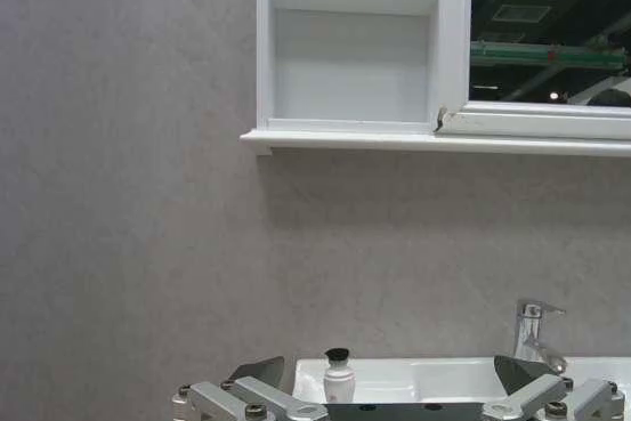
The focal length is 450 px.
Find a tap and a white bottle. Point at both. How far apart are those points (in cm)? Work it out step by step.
Tap: at (531, 349), depth: about 73.6 cm
White bottle: at (338, 375), depth: about 57.5 cm
Offset in the image plane: about 30.7 cm
Depth offset = 73.6 - 57.5 = 16.1 cm
Straight-line distance = sqrt(offset in the image plane^2 + depth offset^2) = sqrt(30.7^2 + 16.1^2) = 34.7 cm
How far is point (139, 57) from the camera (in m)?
0.75
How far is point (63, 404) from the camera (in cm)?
78.9
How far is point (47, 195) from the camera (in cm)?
75.6
